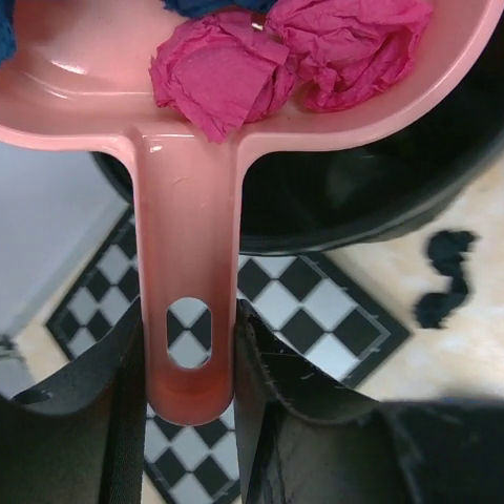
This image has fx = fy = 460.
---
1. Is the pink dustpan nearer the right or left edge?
left
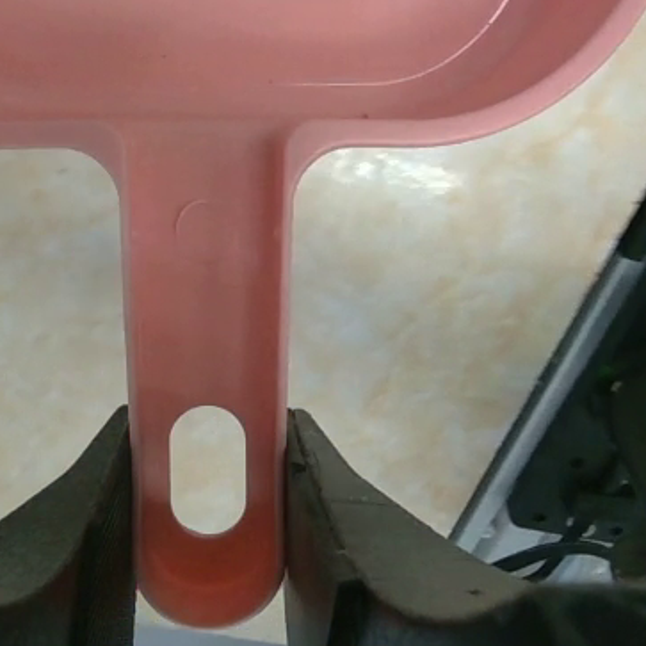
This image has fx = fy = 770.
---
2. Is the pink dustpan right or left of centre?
left
